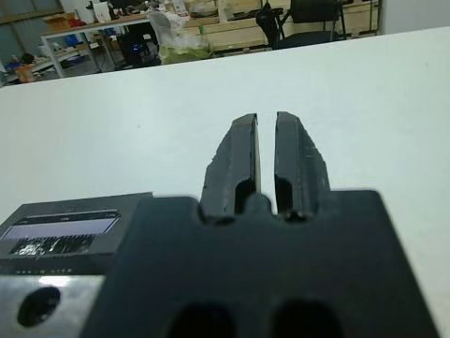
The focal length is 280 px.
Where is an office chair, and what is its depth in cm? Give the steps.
Pixel: (305, 7)
Edges: (256, 16), (341, 5)
Apparent size = √((341 - 256)² + (16 - 5)²) = 86 px
Physical size ≈ 67.4 cm
Depth = focal length · physical size / apparent size = 280 · 67.4 / 86 = 219.4 cm
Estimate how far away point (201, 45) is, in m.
2.626
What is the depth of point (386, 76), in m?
0.425
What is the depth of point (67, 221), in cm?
20.9
